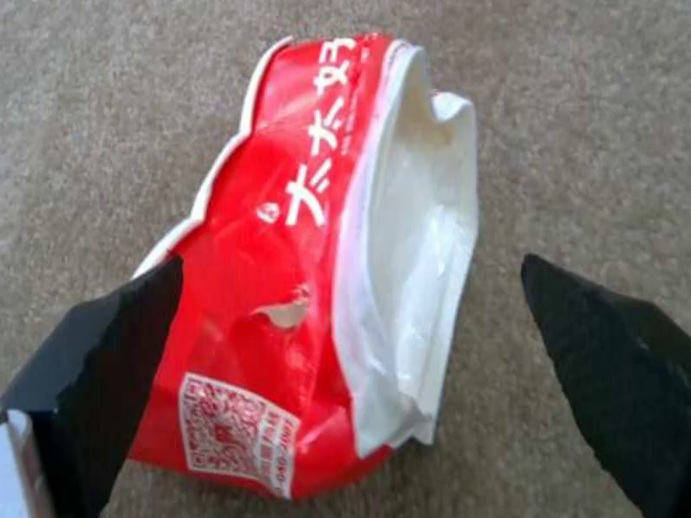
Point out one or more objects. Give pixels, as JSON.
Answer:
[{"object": "crushed cup", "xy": [311, 265]}]

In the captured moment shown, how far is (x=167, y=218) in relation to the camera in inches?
7.38

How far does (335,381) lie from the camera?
10.2cm

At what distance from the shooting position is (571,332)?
10.5cm

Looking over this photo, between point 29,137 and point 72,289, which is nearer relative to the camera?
point 72,289

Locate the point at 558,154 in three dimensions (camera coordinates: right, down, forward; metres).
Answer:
(0.095, -0.035, 0.191)

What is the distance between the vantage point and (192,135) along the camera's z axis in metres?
0.21

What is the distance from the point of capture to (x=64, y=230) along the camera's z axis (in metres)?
0.19

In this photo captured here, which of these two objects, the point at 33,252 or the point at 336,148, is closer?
the point at 336,148

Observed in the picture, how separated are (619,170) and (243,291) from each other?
166 mm

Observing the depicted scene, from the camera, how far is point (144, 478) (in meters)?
0.14

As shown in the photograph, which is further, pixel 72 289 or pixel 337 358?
pixel 72 289

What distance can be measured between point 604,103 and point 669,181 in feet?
0.13

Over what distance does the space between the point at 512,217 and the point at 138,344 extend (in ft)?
0.48

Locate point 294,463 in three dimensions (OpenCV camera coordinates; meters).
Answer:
(-0.013, 0.038, 0.100)

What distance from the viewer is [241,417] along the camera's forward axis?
102mm

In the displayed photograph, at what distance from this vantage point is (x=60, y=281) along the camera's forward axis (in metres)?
0.18

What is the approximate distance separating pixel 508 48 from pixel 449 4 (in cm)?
4.3
